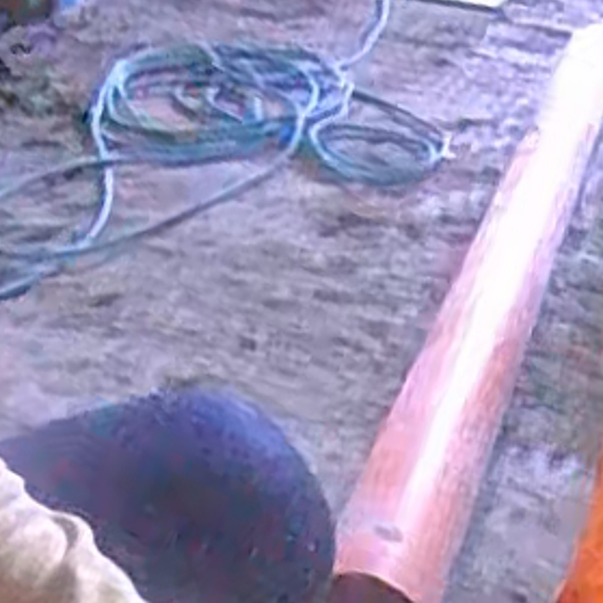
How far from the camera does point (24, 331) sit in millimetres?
1312

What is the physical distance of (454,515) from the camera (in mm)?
1063

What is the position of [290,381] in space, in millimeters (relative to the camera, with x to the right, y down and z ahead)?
(-10, 75, 1227)

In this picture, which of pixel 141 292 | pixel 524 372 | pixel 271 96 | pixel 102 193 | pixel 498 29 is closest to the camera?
pixel 524 372

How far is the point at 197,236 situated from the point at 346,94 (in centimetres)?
53.4

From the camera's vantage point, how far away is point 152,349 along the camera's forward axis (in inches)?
50.31

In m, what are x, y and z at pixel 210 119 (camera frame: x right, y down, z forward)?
(-0.129, -0.258, 1.816)

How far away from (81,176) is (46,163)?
0.261 ft

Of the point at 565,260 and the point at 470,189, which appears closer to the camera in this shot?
the point at 565,260

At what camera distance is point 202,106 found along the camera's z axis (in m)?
1.887

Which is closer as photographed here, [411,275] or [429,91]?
[411,275]

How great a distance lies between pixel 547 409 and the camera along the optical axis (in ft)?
3.743

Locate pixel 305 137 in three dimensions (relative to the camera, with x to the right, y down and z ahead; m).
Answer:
(0.006, -0.230, 1.784)

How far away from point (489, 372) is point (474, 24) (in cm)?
127.9

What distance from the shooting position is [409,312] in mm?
1299

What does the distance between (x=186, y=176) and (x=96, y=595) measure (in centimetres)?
124.0

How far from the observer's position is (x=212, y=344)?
127.8cm

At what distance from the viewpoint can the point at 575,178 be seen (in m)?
1.476

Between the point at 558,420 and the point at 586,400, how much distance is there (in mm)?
32

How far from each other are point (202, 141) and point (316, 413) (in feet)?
2.065

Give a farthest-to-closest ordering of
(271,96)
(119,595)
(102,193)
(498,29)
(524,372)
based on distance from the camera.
(498,29), (271,96), (102,193), (524,372), (119,595)

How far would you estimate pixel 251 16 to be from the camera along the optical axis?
7.577 feet

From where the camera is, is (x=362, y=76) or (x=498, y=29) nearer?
(x=362, y=76)
